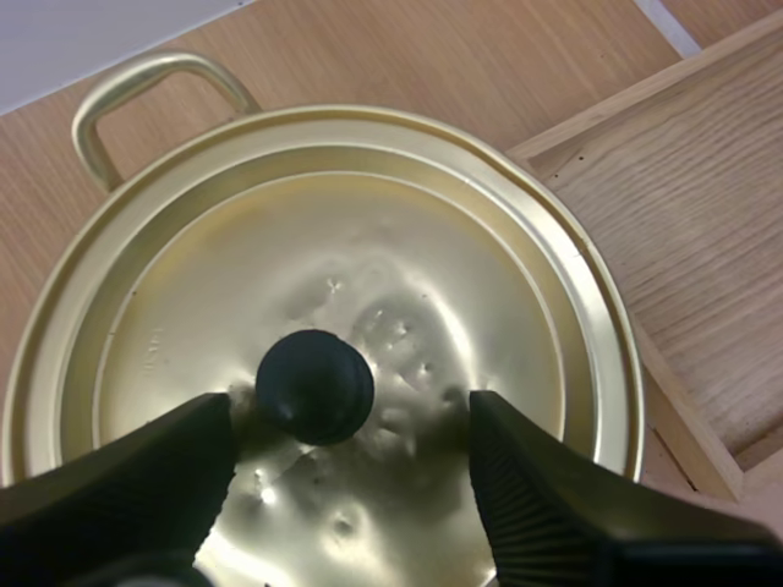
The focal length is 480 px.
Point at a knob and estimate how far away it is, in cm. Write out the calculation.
Location: (315, 385)
Edge pixels: (288, 433), (342, 340)
Size in the image = √((342 − 288)² + (433 − 340)²) = 108 px
Actual size ≈ 2.4 cm
Depth = focal length × actual size / size in the image = 480 × 2.4 / 108 = 10.7 cm
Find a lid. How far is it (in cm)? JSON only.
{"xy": [368, 234], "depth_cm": 14.2}
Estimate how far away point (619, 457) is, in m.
0.126
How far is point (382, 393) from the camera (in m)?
0.126
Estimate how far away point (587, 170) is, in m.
0.217
